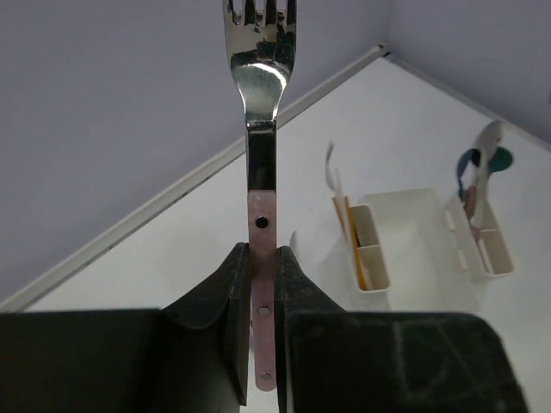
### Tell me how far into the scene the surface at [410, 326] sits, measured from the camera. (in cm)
3.3 cm.

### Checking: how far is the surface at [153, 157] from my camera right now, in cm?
60.7 cm.

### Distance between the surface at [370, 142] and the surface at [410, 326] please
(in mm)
720 mm.

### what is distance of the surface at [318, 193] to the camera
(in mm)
653 mm.

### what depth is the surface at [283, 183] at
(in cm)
66.6 cm.

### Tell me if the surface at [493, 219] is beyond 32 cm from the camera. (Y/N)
Y.

